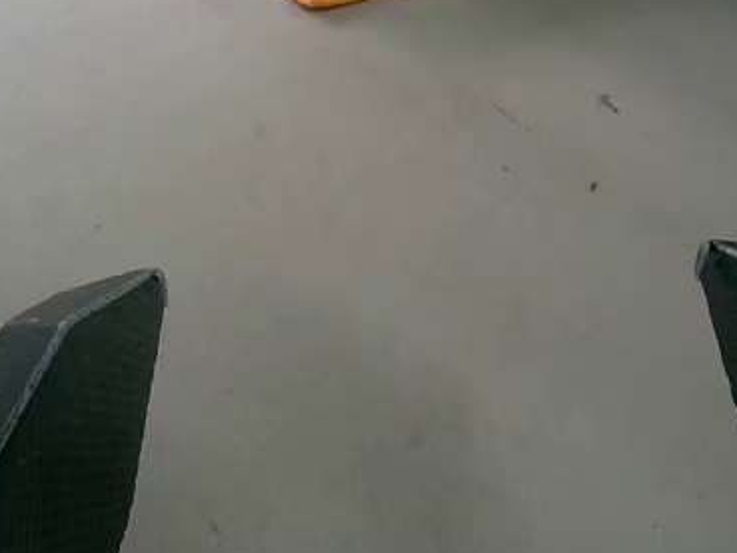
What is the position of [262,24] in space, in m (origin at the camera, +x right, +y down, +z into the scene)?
(-0.031, -0.074, 0.228)

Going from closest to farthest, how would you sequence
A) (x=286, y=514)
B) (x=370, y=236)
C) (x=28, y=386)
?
(x=28, y=386)
(x=286, y=514)
(x=370, y=236)

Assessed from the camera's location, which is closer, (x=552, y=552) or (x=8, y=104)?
(x=552, y=552)

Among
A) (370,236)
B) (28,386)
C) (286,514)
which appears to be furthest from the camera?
(370,236)

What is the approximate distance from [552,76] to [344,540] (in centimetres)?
15.7

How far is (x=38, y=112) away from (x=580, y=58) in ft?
0.53

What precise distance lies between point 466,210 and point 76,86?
0.10 m

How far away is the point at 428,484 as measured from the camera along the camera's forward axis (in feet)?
0.48

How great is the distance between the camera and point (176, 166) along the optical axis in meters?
0.19

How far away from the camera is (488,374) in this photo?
163 millimetres

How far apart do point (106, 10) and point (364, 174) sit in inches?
3.65

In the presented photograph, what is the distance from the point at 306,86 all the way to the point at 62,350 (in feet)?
0.51

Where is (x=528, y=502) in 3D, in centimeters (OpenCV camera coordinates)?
(2.9, 4.2, 14.7)

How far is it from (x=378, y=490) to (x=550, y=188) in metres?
0.10

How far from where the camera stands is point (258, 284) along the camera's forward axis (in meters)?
0.17

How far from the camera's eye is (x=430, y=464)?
0.15 meters

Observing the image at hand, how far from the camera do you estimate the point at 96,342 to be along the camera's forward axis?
0.08m

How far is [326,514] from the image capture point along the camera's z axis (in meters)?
0.14

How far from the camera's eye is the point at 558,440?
0.15m

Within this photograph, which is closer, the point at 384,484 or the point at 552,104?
the point at 384,484

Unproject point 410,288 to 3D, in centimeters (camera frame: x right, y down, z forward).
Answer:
(0.9, 0.3, 17.5)

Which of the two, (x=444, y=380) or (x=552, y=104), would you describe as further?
(x=552, y=104)

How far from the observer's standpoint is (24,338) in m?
0.07
